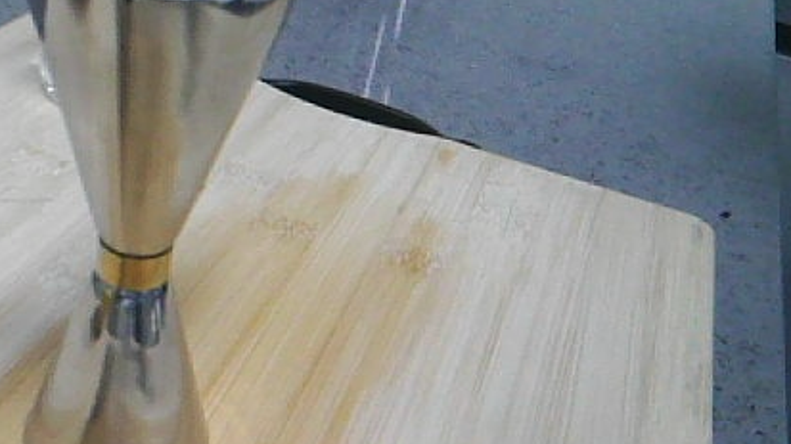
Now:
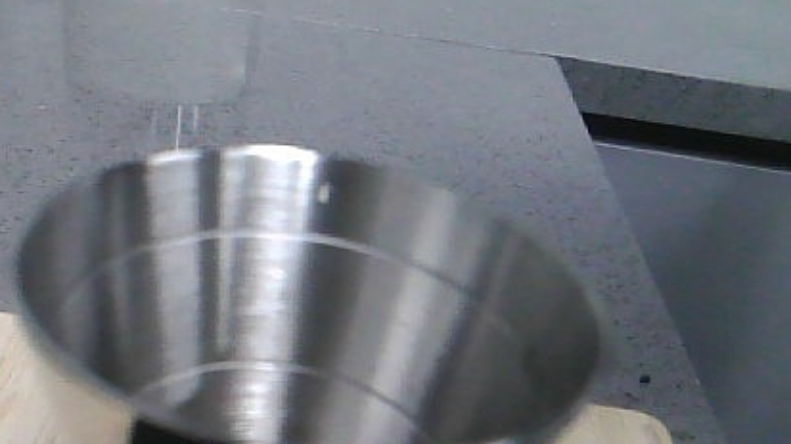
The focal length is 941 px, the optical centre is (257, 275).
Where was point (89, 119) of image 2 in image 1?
out of view
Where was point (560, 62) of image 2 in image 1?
out of view
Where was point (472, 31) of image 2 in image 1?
out of view
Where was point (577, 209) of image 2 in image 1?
[729, 85]
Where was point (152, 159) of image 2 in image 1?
moved
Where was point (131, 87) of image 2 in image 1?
out of view
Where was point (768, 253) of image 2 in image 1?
out of view
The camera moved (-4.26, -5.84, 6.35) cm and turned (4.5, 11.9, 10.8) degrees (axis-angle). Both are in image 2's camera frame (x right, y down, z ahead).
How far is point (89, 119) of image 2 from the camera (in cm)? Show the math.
Same point in image 1: out of view, so can't triangulate
Depth: about 50.6 cm
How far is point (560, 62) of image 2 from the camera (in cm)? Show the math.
Same point in image 1: out of view, so can't triangulate
Depth: about 70.8 cm
